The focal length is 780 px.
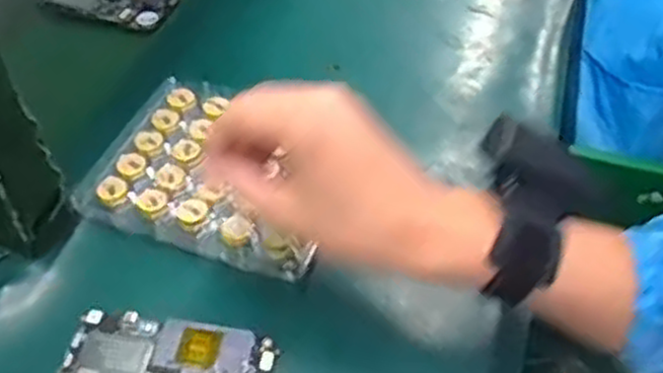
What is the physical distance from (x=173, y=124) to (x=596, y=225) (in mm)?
322

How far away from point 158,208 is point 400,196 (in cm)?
20.3

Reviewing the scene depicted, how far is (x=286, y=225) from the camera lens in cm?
43.3

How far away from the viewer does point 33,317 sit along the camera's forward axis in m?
0.511

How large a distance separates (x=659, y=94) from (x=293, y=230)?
0.564m

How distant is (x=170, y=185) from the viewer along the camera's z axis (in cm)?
55.5

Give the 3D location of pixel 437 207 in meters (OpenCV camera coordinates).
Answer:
(0.056, 0.010, 0.413)

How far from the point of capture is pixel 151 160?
57.1 centimetres

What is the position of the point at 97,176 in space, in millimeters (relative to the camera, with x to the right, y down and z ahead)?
(-170, -8, 565)

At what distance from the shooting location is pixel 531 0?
2.441 feet

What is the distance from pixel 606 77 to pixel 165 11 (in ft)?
1.602

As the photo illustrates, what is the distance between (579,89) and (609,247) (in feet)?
1.650

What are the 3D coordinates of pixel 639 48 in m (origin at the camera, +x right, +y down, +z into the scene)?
(0.339, -0.153, 0.847)

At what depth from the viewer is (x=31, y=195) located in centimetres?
49.3

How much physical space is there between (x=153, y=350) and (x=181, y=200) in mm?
106

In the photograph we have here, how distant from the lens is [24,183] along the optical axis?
0.484 meters

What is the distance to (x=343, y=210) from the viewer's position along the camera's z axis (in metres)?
0.414

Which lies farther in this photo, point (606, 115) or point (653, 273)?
point (606, 115)

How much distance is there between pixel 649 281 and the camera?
404mm
